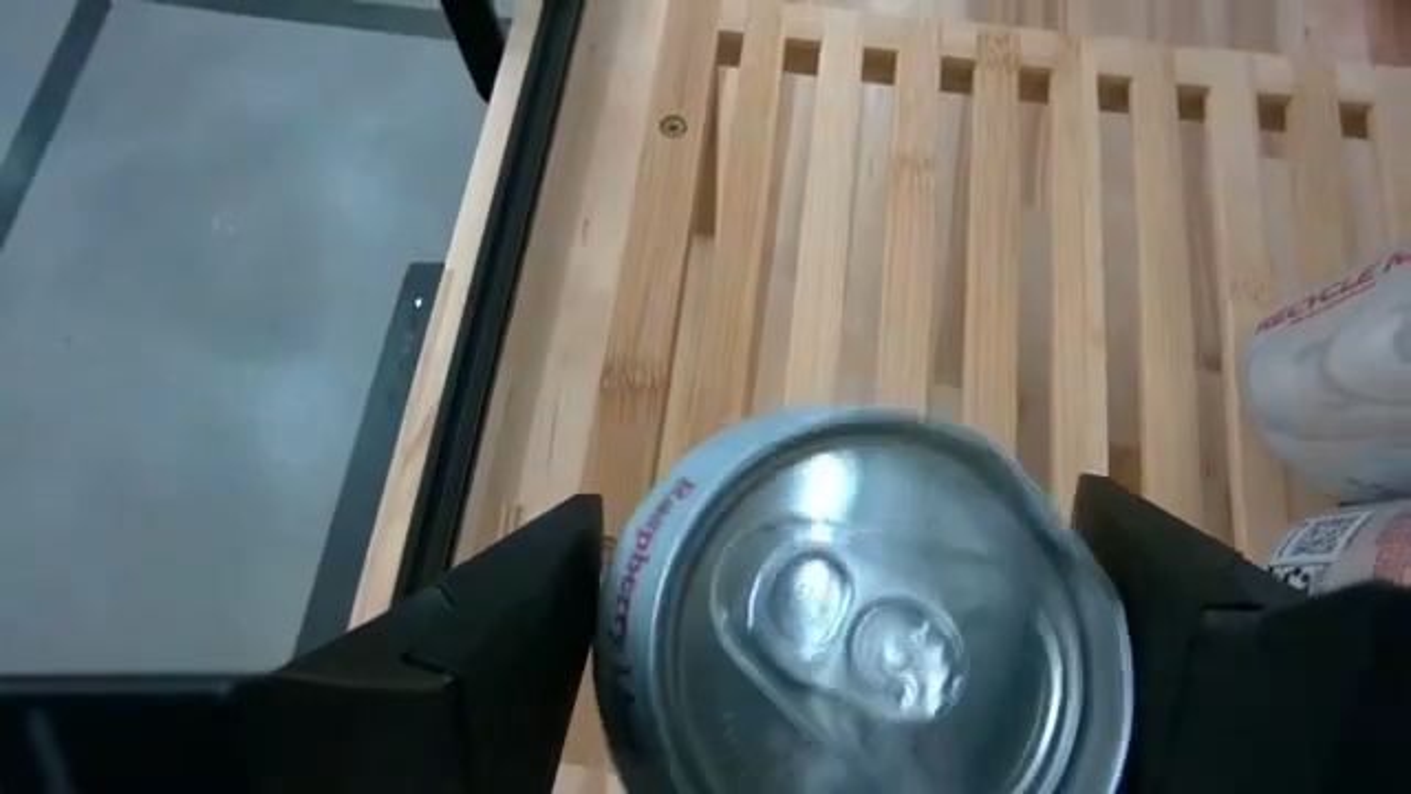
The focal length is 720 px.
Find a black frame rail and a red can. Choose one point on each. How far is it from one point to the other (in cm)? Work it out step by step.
Black frame rail: pixel (477, 287), depth ≈ 39.0 cm
Red can: pixel (858, 607), depth ≈ 7.9 cm
Offset in the image plane ≈ 16.7 cm
Depth offset = 39.0 − 7.9 = 31.1 cm
Total distance = √(offset in the image plane² + depth offset²) = √(16.7² + 31.1²) = 35.3 cm
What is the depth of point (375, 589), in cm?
34.8
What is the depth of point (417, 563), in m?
0.35
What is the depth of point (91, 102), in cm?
144.2
